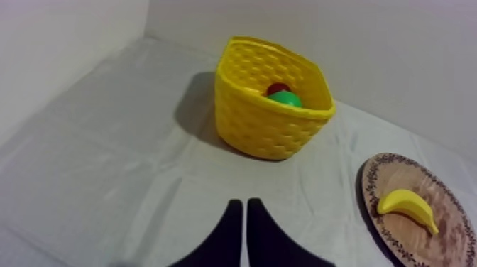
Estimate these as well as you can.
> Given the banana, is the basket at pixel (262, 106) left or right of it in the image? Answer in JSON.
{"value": "left"}
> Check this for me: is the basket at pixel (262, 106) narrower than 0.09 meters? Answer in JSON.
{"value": false}
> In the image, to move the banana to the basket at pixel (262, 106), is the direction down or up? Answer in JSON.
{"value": "up"}
